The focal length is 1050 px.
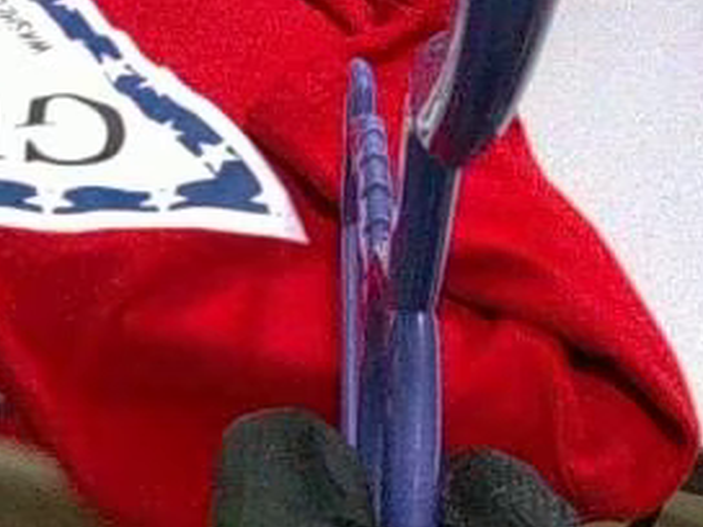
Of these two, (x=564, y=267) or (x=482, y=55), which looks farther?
(x=564, y=267)

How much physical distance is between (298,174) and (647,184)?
0.498 ft

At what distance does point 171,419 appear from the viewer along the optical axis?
0.879 feet

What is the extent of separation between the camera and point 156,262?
0.880ft

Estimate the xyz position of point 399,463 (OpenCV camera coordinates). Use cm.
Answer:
(0.4, 1.6, 8.4)

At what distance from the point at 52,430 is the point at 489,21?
223mm

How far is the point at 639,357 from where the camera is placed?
264 mm

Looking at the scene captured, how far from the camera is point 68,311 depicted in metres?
0.263

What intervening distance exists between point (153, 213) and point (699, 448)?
0.152 metres

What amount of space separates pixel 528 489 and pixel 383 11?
1.077ft

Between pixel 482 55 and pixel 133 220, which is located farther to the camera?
pixel 133 220

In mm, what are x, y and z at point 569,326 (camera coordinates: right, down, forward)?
(56, 17, 272)

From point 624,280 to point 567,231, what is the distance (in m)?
0.023

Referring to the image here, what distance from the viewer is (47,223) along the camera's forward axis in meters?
0.271

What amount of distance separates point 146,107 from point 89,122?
0.019 m

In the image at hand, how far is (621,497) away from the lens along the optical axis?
25.6 centimetres

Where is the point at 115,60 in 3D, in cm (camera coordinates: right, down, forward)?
(-7.6, -6.4, 33.9)

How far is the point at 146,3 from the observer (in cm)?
37.2

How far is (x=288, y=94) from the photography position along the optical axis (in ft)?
1.056

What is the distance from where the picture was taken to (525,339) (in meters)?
0.271

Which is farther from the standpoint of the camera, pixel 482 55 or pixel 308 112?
pixel 308 112
